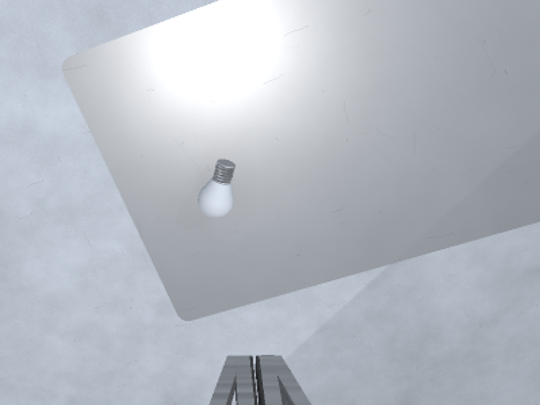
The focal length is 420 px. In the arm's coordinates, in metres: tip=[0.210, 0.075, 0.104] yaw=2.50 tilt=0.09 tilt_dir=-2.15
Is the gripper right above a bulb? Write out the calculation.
Bulb: at (218, 191)
Spot straight below the gripper: (227, 129)
Error right in the picture ≈ -0.005 m
Error up in the picture ≈ -0.033 m
Picture right, in the arm's axes = (cos(yaw), sin(yaw)) = (cos(2.50), sin(2.50)) = (-0.801, 0.598)
Picture up, in the arm's axes = (-sin(yaw), cos(yaw)) = (-0.598, -0.801)
Move = error right · picture right + error up · picture up = -0.005 · (-0.801, 0.598) + (-0.033) · (-0.598, -0.801) = (0.024, 0.023) m
New position = tip + move = (0.210, 0.075) + (0.024, 0.023) = (0.234, 0.098) m
Length of the move = √(0.024² + 0.023²) = 0.033 m
Lined up (within 0.02 m)? 0.033 ≥ 0.02, so no
